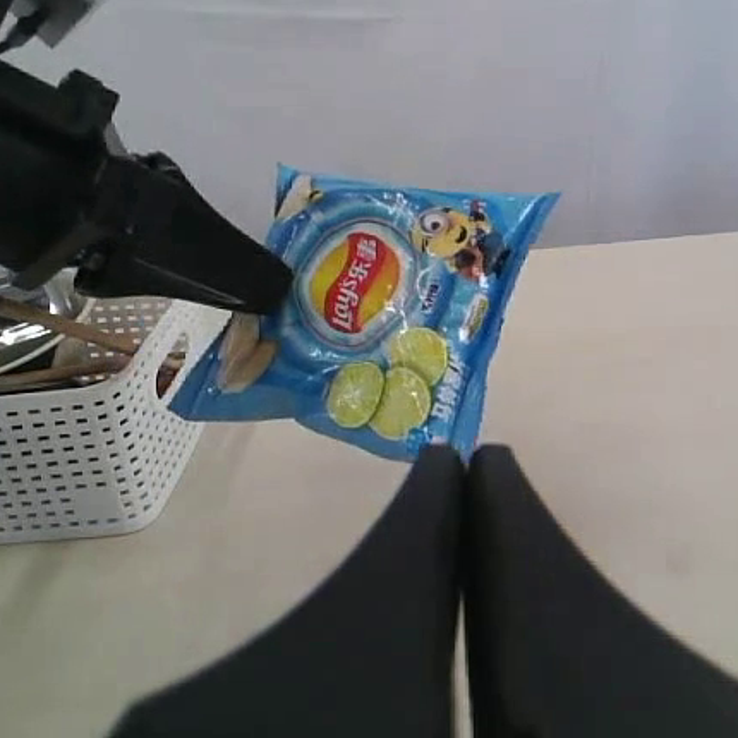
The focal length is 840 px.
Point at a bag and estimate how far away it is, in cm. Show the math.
Pixel: (387, 318)
Edge pixels: (337, 438), (386, 187)
Size in the image = √((386 - 337)² + (438 - 187)²) = 256 px
Real size ≈ 9.4 cm
Distance = focal length × real size / size in the image = 840 × 9.4 / 256 = 30.8 cm
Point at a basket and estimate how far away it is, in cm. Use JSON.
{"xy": [36, 431], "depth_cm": 39.4}
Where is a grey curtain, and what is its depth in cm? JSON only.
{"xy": [584, 69], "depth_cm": 76.6}
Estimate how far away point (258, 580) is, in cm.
39.3
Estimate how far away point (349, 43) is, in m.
0.75
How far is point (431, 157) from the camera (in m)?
0.80
